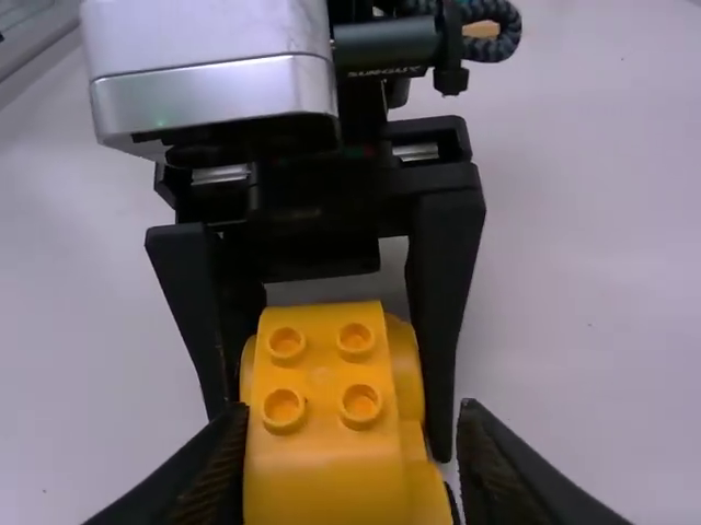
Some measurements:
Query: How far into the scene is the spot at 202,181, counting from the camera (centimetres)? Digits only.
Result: 13.4
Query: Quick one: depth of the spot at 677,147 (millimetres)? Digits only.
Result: 257
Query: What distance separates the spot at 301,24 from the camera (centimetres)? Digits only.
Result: 7.5
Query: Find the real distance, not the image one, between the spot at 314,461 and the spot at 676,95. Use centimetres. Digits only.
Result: 35.9
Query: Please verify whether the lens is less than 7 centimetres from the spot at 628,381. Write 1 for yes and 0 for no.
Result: 0
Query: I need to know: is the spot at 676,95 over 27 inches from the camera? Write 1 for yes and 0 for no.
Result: 0
